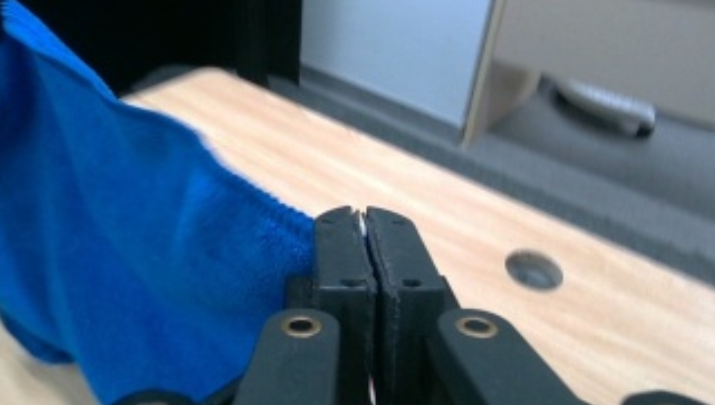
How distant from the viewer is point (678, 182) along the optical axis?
5.405 ft

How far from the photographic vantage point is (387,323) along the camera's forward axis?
7.9 cm

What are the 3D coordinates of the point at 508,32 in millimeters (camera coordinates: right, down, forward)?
(449, -509, 1512)

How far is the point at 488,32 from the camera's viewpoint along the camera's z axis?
151.3 centimetres

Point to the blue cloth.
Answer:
(112, 251)

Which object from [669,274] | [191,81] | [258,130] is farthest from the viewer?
[191,81]

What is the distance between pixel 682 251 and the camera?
1387 mm

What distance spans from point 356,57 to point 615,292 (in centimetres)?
157.2

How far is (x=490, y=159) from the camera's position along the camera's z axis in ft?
5.52

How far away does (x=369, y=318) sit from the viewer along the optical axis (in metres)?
0.08

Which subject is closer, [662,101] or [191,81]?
[191,81]

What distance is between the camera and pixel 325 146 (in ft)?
1.93

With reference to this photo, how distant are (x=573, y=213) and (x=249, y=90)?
1.13 meters

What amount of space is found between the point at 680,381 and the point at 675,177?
5.022 feet

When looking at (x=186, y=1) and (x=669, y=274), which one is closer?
(x=669, y=274)

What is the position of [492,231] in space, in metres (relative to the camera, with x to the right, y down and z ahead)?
(0.131, 0.029, 0.487)

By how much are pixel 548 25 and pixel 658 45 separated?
27.7 centimetres

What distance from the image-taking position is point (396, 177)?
1.793ft
